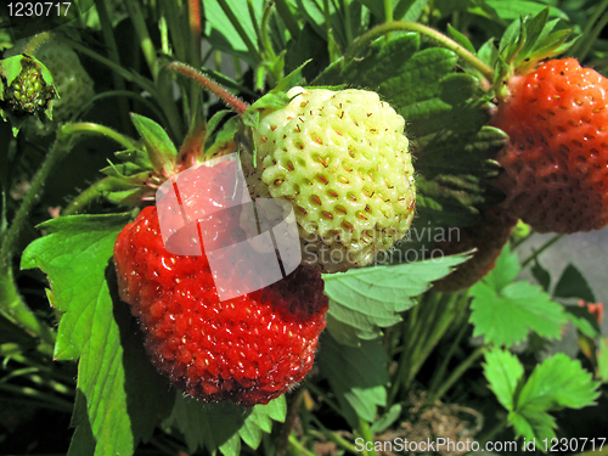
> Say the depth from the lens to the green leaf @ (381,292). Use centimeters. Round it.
13 cm
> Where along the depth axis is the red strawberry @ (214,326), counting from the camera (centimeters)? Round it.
10 cm
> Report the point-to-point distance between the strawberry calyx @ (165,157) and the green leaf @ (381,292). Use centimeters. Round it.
5 cm
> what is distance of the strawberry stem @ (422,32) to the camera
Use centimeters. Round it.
11 cm
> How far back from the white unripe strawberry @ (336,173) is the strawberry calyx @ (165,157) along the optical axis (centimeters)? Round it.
2 cm
